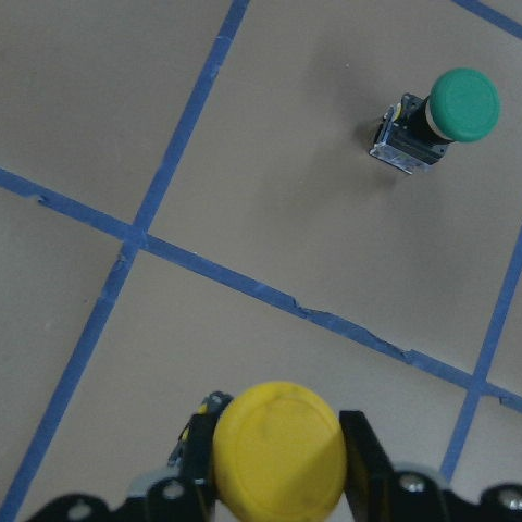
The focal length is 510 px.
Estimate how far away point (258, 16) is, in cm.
31.2
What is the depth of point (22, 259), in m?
0.28
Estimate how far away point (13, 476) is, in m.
0.28
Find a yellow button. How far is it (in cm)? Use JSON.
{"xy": [278, 450], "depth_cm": 13.9}
